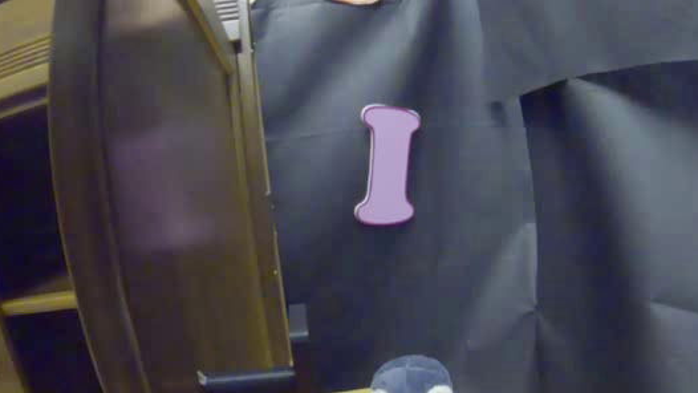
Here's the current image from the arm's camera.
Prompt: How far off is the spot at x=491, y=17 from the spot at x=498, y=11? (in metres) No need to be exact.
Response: 0.04

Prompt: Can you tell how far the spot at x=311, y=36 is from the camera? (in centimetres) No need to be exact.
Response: 98

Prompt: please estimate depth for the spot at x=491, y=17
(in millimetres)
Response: 969

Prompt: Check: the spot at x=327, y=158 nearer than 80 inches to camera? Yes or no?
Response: yes

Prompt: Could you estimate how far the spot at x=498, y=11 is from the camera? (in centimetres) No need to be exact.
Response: 93

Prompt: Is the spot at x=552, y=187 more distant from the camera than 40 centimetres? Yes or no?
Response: yes

